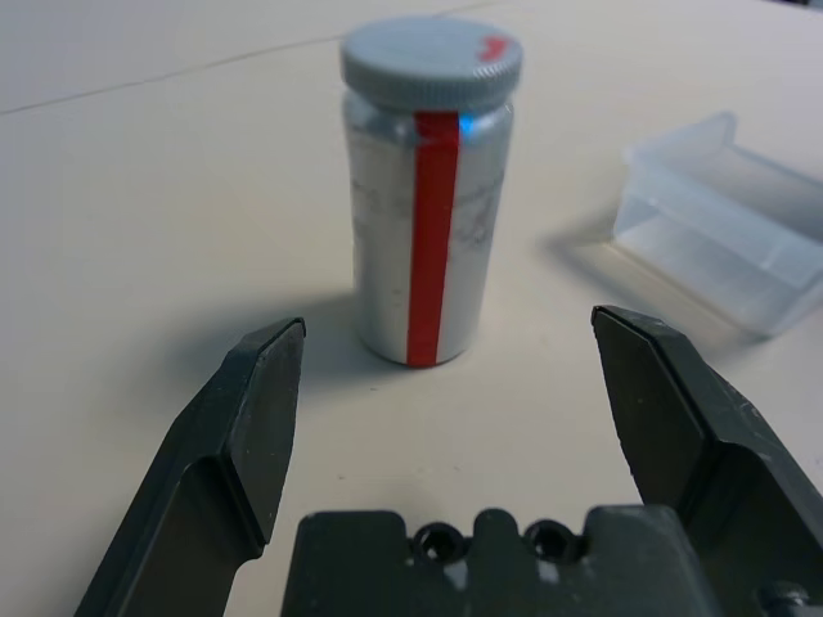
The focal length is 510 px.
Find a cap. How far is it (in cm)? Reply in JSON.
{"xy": [406, 63], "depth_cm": 12.5}
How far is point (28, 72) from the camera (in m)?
0.397
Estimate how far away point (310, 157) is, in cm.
32.3
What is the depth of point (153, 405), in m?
0.186
